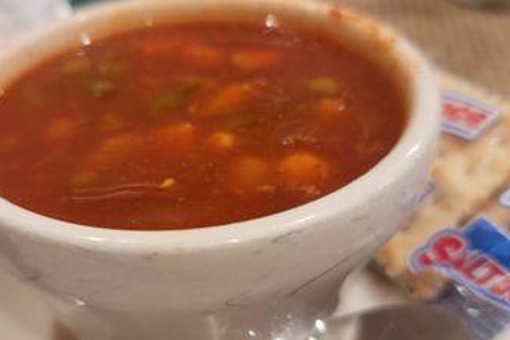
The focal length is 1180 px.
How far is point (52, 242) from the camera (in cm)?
23.5
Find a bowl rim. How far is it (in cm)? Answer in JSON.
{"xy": [204, 236], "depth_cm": 23.0}
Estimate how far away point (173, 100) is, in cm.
28.4
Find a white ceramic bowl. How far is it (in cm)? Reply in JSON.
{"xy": [215, 262], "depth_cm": 23.0}
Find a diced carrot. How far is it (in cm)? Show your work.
Location: (227, 100)
Edges: (196, 114), (255, 86)
Apparent span = sqrt((255 - 196)^2 + (114 - 86)^2) = 65 px
Actual span ≈ 1.5 cm
Distance = focal length * actual span / apparent span = 1180 * 1.5 / 65 = 27.2 cm
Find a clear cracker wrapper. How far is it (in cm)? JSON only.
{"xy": [504, 212], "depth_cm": 28.6}
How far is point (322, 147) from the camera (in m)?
0.263
